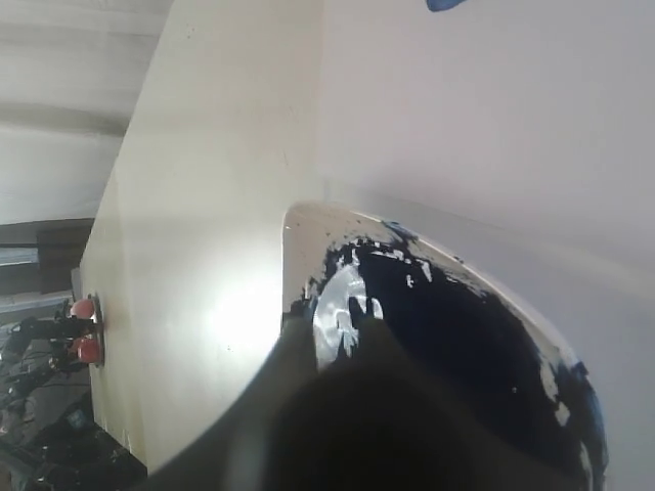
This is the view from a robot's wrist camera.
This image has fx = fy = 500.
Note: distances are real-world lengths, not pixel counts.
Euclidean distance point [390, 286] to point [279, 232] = 0.16 meters
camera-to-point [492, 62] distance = 0.22 meters
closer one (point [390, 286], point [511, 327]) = point [511, 327]
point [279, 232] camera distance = 0.42 meters
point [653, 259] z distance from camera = 0.17 meters
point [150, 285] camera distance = 0.94 meters
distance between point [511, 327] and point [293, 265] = 0.18 meters
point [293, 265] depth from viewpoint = 0.35 meters
